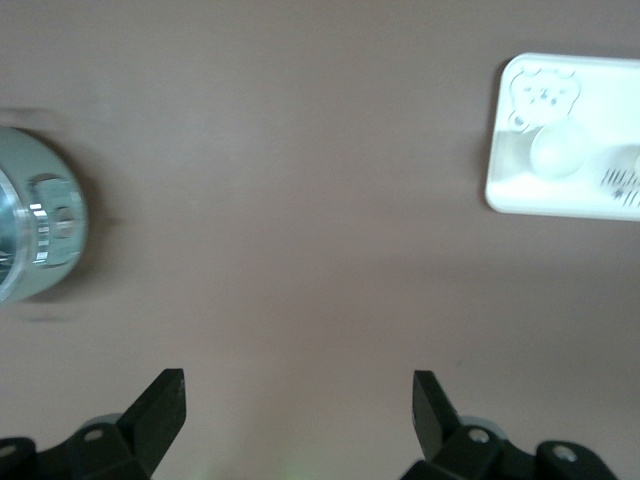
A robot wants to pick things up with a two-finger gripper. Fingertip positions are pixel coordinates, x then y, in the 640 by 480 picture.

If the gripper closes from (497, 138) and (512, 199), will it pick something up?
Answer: No

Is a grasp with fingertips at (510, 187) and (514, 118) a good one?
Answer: No

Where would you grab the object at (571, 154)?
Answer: [[540, 184], [543, 118]]

